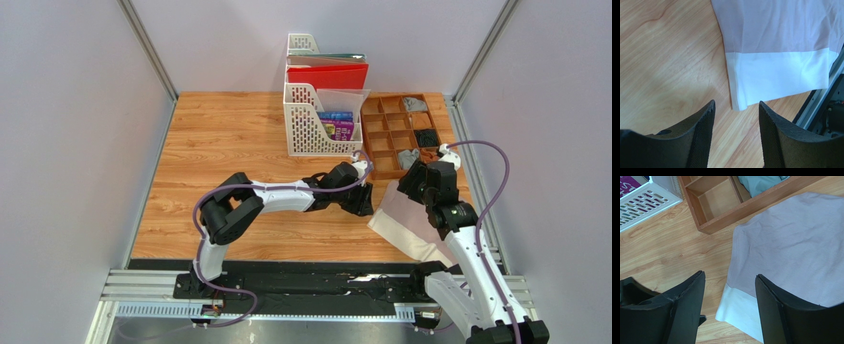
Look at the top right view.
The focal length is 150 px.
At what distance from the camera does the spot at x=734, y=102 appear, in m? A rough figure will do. 0.20 metres from the camera.
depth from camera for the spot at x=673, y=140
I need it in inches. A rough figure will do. Roughly 2 inches.
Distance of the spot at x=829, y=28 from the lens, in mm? It's about 280 millimetres away.
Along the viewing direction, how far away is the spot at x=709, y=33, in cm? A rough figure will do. I'd estimate 18 centimetres.
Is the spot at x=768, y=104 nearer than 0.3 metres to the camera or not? yes
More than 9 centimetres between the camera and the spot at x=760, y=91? yes
